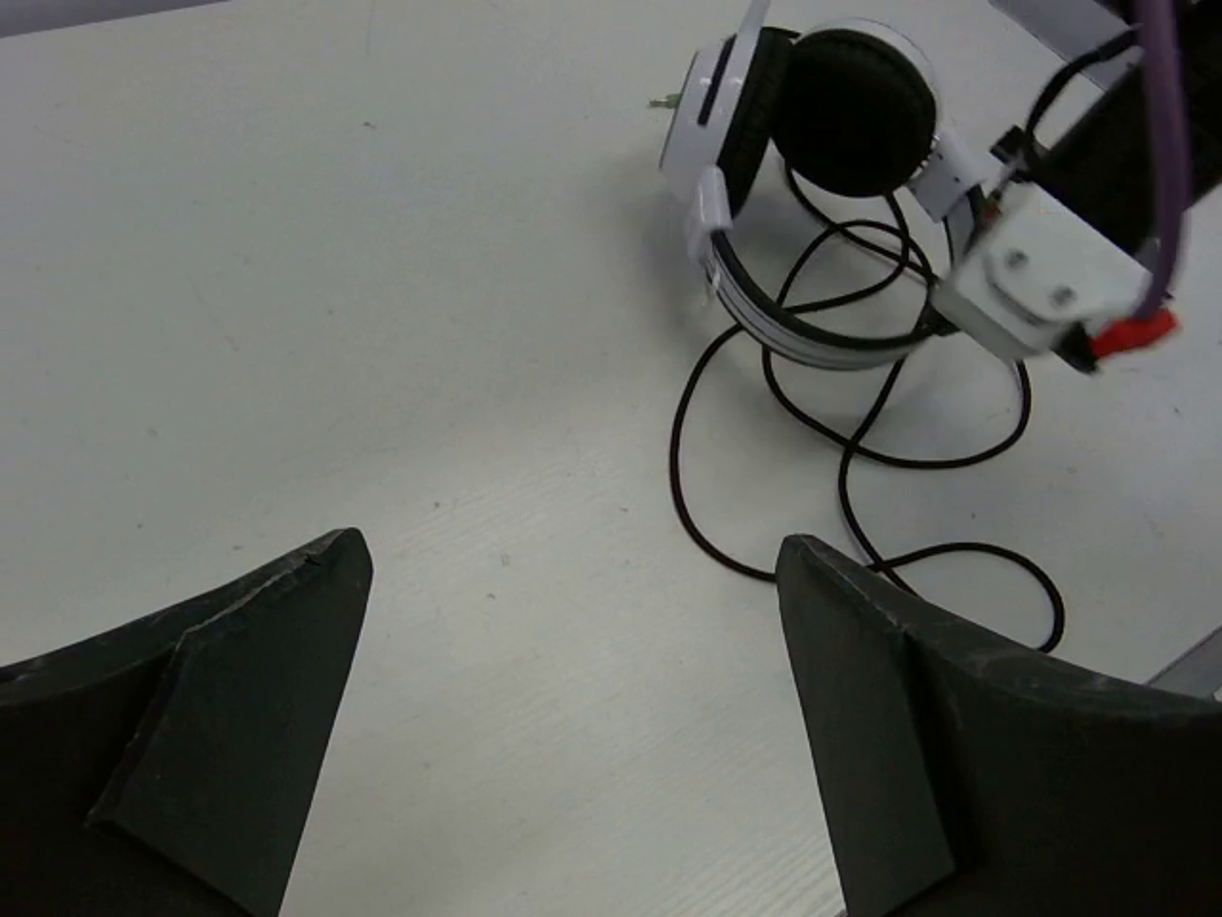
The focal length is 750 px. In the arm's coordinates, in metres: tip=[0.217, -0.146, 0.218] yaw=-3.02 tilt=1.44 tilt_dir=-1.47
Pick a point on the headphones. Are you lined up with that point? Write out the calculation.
Headphones: pixel (842, 94)
Where the gripper would land if lowered straight down: (522, 753)
Error right in the image: about 0.142 m
Error up in the image: about 0.300 m
Image right, in the arm's axes = (cos(yaw), sin(yaw)) = (cos(-3.02), sin(-3.02)) = (-0.993, -0.121)
Image up, in the arm's axes = (-sin(yaw), cos(yaw)) = (0.121, -0.993)
Move = error right * image right + error up * image up = 0.142 * (-0.993, -0.121) + 0.300 * (0.121, -0.993) = (-0.105, -0.315) m
New position = tip + move = (0.217, -0.146) + (-0.105, -0.315) = (0.112, -0.461) m
Length of the move = sqrt((-0.105)^2 + (-0.315)^2) = 0.332 m
Lined up (within 0.02 m)? 0.332 >= 0.02, so no
